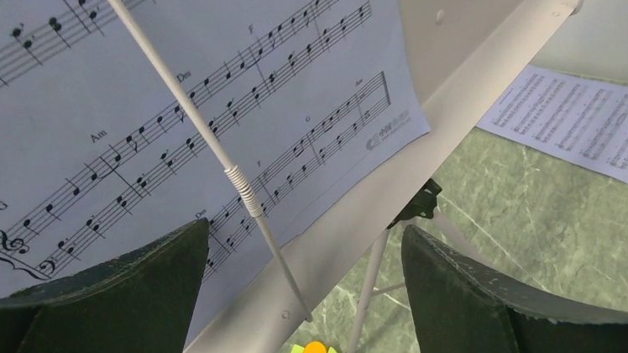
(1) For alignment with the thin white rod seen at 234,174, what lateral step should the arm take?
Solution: 19 mm left.
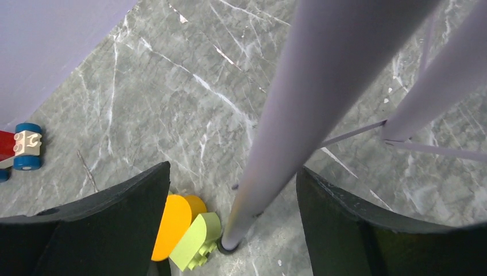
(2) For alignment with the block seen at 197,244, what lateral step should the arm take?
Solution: 33 mm left.
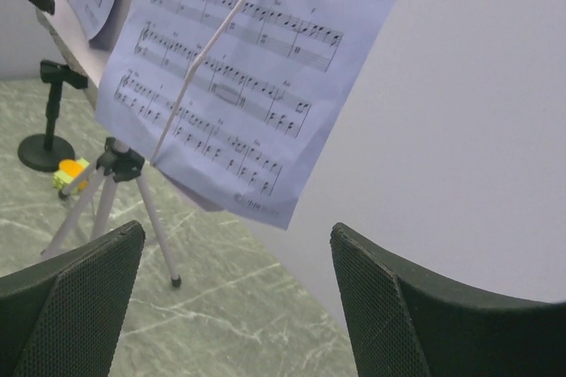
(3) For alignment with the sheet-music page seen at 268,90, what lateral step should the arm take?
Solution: 18 mm right.
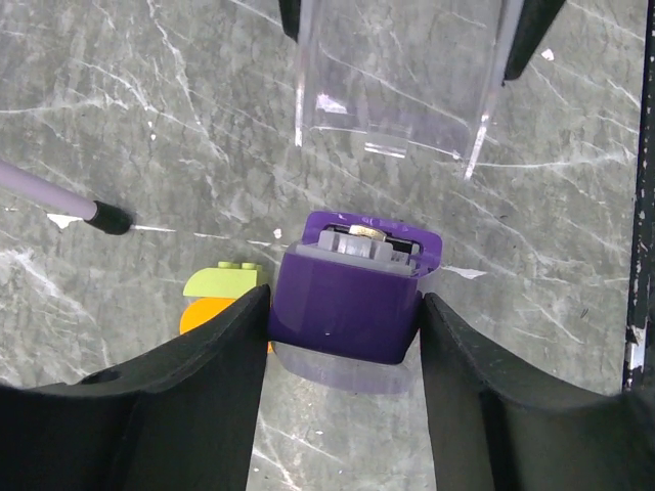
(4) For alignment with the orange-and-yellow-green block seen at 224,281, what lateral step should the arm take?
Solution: 86 mm left.
